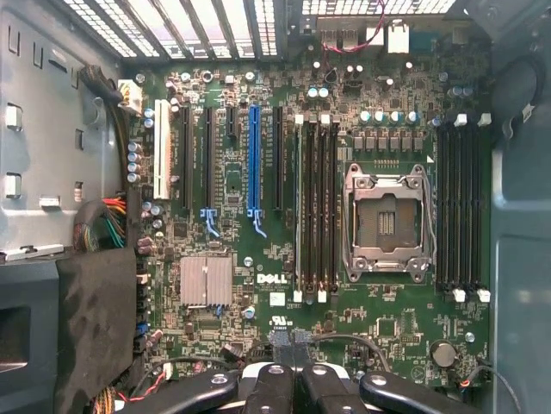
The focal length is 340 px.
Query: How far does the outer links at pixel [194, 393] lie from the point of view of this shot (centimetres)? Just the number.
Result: 7.9
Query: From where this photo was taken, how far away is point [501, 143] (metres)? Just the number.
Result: 0.289
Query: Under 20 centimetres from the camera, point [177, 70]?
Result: No
